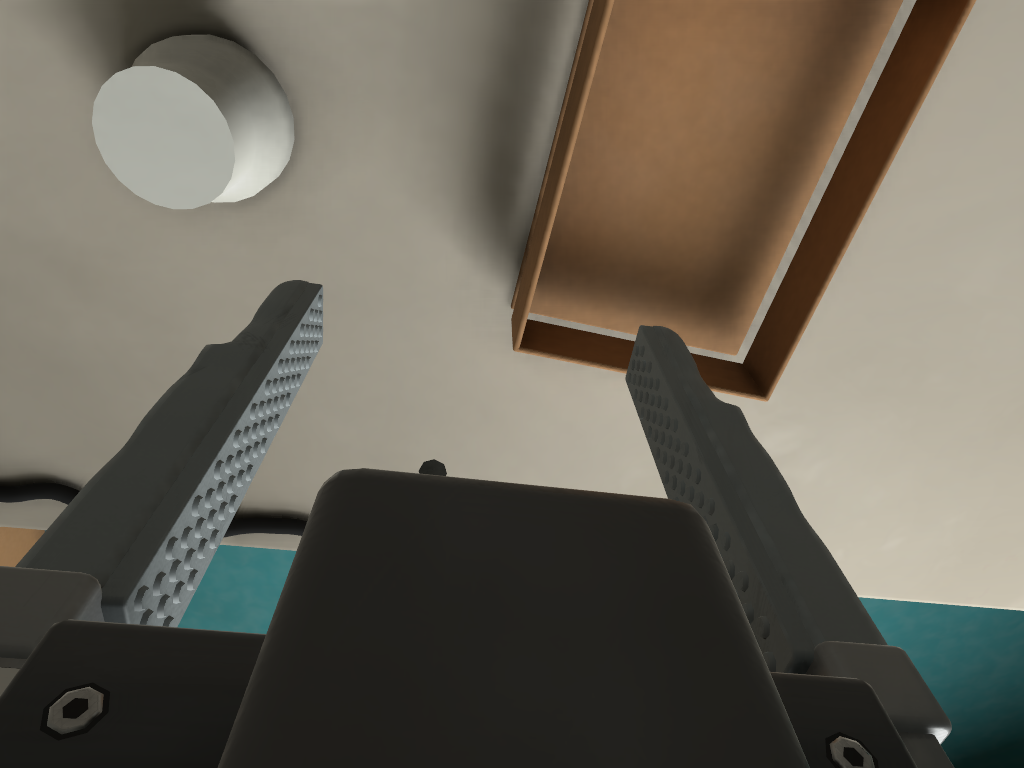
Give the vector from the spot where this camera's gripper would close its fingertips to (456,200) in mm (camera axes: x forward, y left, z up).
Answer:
(144, 19, 76)

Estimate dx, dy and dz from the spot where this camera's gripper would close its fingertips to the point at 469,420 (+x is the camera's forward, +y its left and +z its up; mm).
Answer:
(210, 17, -35)

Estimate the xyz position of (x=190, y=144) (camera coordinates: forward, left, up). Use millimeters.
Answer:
(244, 123, 91)

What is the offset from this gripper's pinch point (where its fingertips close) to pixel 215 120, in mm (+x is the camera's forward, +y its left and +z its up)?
(72, 103, 86)

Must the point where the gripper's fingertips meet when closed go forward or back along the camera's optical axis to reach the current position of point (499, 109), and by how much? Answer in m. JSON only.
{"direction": "forward", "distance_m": 0.123}

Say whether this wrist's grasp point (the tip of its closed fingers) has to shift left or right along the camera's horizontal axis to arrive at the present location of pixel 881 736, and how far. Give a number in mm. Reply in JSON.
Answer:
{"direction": "right", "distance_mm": 43}

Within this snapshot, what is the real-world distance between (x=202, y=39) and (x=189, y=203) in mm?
69

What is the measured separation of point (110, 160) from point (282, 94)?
0.251ft

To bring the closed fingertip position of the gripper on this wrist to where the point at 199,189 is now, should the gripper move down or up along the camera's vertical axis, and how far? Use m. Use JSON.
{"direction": "up", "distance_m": 0.064}

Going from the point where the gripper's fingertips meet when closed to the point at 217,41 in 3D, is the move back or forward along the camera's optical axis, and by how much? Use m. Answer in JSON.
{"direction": "forward", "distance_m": 0.096}

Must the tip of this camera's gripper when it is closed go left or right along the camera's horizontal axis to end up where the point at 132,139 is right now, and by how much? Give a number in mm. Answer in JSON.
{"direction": "left", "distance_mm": 136}

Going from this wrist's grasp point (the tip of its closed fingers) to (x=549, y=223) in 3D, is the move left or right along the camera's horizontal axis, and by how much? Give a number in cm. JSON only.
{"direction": "right", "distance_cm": 2.4}

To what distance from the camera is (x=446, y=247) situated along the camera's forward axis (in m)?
0.32

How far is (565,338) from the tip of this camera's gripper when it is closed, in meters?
0.15

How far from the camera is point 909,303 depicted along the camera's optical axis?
34.6cm

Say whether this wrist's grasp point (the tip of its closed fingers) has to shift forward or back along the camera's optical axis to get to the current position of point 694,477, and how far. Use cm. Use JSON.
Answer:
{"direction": "back", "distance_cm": 5.0}

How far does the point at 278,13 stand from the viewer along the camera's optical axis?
270 millimetres

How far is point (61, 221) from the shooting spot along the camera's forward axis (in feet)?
1.03

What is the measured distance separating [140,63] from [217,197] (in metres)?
0.06

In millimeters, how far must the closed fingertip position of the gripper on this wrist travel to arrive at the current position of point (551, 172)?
141
